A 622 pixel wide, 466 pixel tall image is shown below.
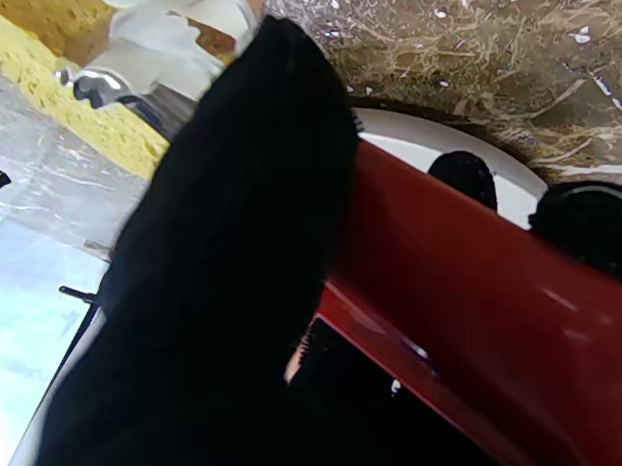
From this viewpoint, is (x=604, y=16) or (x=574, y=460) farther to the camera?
(x=604, y=16)

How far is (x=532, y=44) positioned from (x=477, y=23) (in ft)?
0.089

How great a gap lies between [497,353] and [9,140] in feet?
2.100

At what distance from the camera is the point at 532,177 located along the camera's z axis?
0.989 feet

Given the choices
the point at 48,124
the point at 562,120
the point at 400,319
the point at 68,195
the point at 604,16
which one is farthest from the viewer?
the point at 68,195

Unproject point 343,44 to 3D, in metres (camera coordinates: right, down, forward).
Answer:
(0.018, -0.097, 0.278)

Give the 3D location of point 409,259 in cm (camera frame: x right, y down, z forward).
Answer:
(1.7, 0.4, 8.9)

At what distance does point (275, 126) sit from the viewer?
0.074 meters

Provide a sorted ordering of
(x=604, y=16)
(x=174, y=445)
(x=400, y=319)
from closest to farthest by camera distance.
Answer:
1. (x=174, y=445)
2. (x=400, y=319)
3. (x=604, y=16)

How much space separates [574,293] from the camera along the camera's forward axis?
0.249 ft

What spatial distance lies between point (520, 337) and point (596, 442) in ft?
0.056

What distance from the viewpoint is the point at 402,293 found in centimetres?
8.9

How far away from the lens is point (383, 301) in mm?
91

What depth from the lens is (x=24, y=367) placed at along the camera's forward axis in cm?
243.9

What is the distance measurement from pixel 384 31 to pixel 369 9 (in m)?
0.014

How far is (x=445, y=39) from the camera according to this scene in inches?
9.78

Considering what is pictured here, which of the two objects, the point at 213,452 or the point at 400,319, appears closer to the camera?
the point at 213,452

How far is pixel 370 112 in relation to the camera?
0.307 meters

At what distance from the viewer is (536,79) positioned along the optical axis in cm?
25.1

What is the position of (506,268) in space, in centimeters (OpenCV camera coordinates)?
(3.1, 0.6, 8.2)

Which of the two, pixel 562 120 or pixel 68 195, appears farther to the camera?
pixel 68 195

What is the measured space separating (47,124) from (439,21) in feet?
1.391
